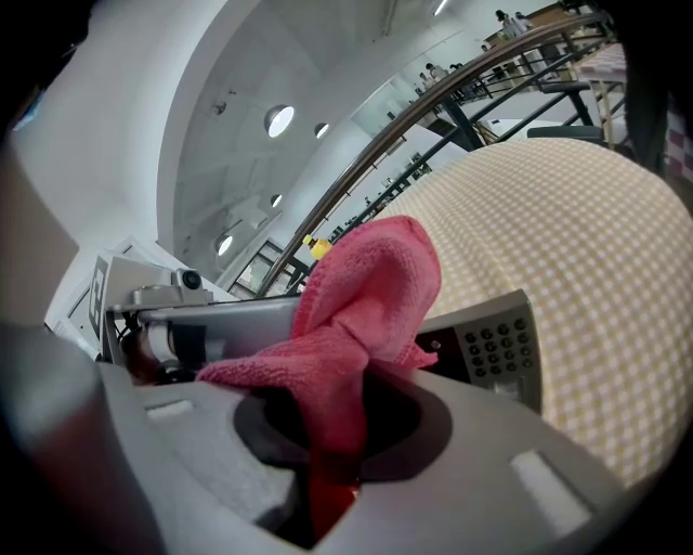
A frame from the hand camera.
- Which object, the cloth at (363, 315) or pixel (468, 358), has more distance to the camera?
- That's pixel (468, 358).
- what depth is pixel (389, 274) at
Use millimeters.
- Maybe 75 millimeters.
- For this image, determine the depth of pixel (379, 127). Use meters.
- Somewhere near 5.617 meters.
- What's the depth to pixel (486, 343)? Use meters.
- That's 0.133 meters.
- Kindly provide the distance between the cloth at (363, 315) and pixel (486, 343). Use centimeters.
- approx 15.9 centimeters
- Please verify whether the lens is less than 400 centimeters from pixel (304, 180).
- no
